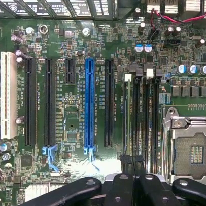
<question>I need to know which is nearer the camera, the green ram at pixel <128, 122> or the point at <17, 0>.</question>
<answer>The point at <17, 0></answer>
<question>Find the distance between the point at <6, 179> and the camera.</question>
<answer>8.9 in</answer>
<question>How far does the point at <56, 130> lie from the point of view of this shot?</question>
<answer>8.7 in</answer>
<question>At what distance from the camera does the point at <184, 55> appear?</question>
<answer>8.2 in</answer>
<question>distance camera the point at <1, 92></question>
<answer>8.1 in</answer>
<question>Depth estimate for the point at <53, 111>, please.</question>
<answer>8.5 in</answer>
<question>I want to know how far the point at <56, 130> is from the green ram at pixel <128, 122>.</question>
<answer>3.0 in</answer>
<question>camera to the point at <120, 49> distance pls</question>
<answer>8.3 in</answer>
